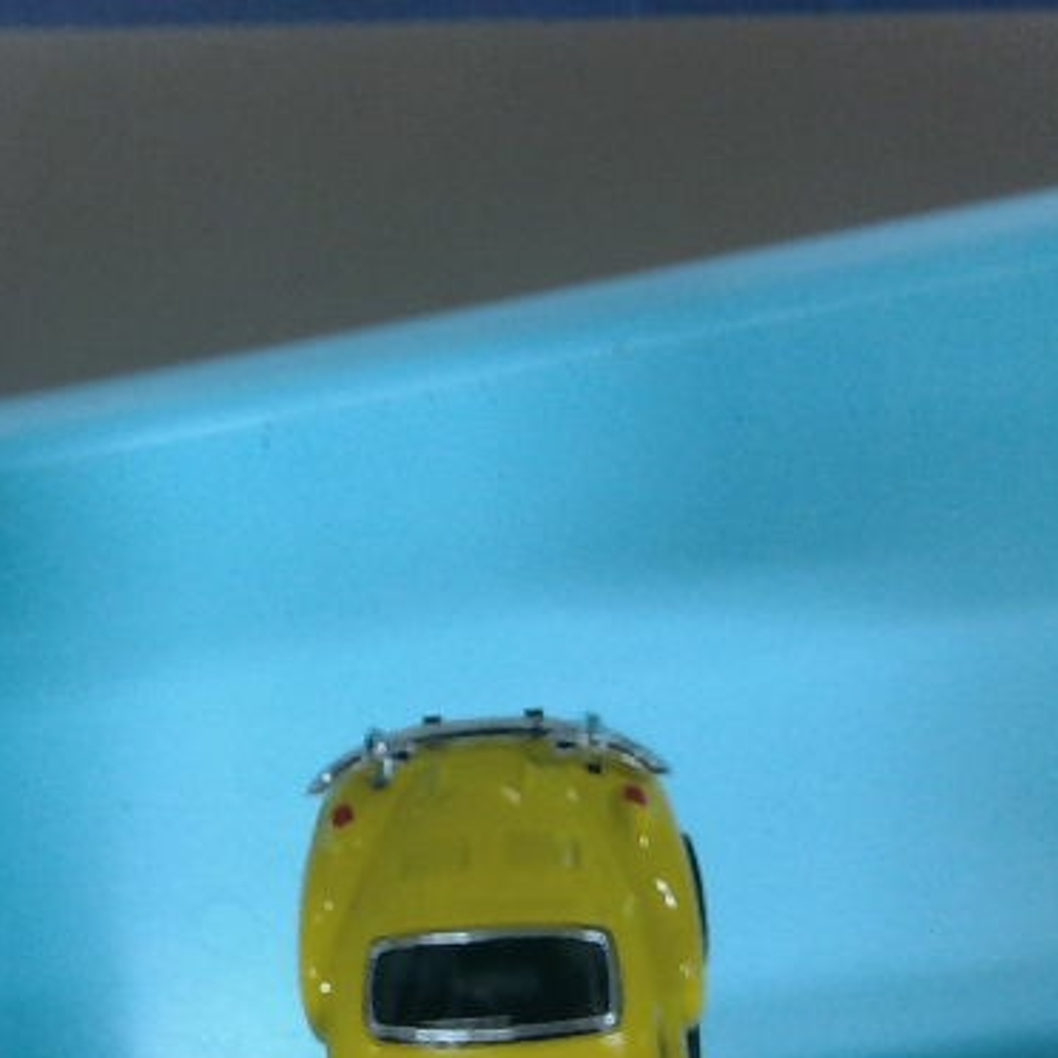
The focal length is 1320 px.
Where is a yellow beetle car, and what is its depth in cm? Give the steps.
Position in the image: (504, 902)
Edge pixels: (327, 1046), (691, 1034)
Size in the image = sqrt((691 - 327)^2 + (1046 - 1034)^2) = 364 px
Real size: about 4.0 cm
Distance from the camera = focal length * real size / size in the image = 1320 * 4.0 / 364 = 14.5 cm
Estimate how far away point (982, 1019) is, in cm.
29.8
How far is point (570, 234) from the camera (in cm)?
26.3
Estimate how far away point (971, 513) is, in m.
0.268
